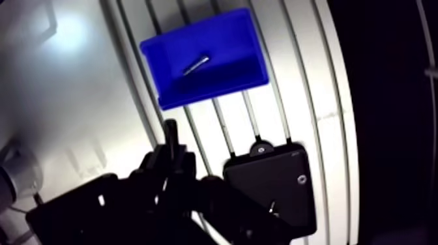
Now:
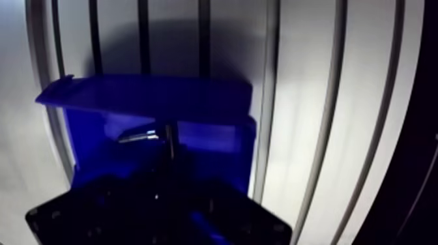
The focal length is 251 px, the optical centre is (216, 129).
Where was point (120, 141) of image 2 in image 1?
[184, 73]
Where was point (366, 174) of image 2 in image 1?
[329, 47]
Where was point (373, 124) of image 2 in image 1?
[314, 16]
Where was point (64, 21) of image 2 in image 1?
[134, 20]
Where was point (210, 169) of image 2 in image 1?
[241, 71]
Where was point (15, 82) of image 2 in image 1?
[99, 70]
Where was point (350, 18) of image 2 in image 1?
out of view
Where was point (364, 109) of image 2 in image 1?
[305, 11]
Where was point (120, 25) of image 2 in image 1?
[171, 12]
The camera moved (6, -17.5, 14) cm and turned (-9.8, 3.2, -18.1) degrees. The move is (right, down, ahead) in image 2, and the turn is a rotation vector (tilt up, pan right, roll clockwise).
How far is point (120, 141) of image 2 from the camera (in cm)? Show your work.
Match in image 1: (184, 73)
Lens distortion: too large to triangulate
Depth by eye: about 22.1 cm
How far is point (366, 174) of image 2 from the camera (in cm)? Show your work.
Match in image 1: (329, 47)
Lens distortion: too large to triangulate
Depth by eye: about 20.5 cm
